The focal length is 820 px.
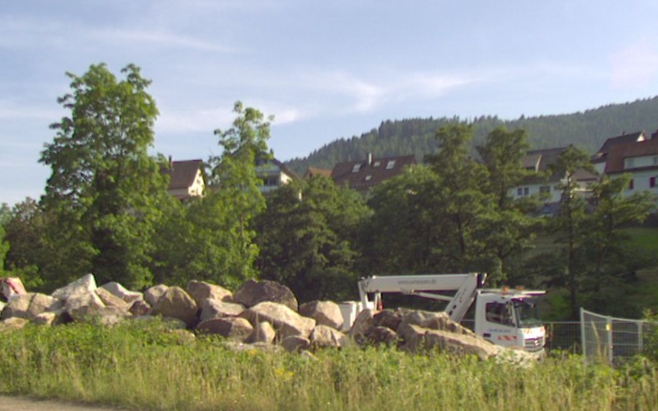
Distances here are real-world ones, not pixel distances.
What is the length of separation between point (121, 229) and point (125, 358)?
3056 centimetres

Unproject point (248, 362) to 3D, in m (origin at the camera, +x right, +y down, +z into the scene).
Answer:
(-1.13, 2.15, 11.44)

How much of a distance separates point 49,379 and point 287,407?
4763 millimetres

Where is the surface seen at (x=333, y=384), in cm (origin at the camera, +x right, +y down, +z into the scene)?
(6, 210, 988)

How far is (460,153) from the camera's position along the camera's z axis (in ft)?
248

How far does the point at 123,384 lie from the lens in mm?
11195

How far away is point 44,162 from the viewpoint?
131 ft

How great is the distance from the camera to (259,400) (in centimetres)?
939

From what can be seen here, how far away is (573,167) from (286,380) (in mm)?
72651

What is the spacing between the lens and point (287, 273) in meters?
79.2

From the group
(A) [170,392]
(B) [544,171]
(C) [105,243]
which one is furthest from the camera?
(B) [544,171]

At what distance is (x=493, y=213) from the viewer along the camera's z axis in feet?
253

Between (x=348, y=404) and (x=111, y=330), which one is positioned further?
(x=111, y=330)

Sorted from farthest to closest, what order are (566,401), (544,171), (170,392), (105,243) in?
(544,171) → (105,243) → (170,392) → (566,401)

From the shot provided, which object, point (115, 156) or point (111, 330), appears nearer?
point (111, 330)

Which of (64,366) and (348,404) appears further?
(64,366)

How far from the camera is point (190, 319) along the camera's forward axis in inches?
631

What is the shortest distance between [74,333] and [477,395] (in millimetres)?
9836

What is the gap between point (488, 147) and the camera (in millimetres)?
80113

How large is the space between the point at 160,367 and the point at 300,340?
4256 millimetres

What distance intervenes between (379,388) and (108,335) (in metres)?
7.58

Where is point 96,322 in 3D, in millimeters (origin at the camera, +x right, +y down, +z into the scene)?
(-4607, 2233, 15849)

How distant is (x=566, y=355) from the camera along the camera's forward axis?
900 centimetres
